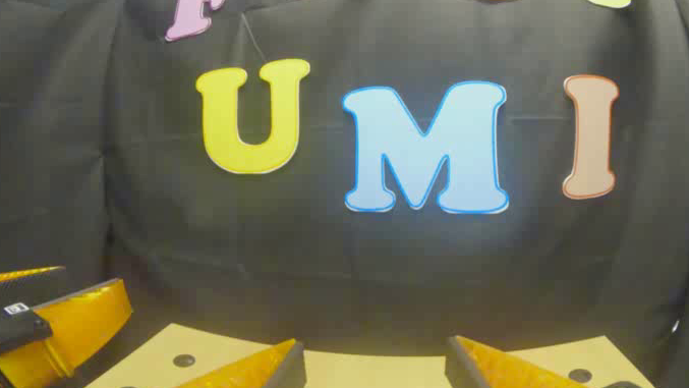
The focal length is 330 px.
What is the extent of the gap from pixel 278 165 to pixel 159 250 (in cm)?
49.5

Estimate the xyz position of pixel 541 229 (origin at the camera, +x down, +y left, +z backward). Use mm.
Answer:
(92, -432, -621)

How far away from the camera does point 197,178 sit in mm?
789

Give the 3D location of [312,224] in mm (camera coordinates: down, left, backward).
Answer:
(79, 73, -738)

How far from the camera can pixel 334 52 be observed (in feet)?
2.223

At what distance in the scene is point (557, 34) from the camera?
551mm

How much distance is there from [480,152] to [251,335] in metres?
0.801

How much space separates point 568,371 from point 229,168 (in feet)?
3.061

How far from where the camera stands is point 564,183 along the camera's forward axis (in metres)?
0.596

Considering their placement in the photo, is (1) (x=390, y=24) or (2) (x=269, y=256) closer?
(1) (x=390, y=24)

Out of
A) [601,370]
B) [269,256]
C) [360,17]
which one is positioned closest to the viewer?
[601,370]

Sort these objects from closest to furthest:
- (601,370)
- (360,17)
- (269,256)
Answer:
(601,370) → (360,17) → (269,256)

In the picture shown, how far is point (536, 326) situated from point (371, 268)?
0.458m

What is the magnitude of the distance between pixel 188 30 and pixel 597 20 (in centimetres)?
110.4

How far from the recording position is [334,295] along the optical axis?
0.750 m

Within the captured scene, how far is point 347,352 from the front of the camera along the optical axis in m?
0.761

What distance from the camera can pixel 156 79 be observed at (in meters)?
0.786

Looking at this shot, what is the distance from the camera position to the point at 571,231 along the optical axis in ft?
1.985

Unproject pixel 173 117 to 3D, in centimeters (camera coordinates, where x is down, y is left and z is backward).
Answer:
(-23.2, 47.3, -78.5)

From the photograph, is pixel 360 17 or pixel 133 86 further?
pixel 133 86

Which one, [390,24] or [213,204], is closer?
[390,24]

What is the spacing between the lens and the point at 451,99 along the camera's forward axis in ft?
2.071

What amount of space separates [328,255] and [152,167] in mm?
576
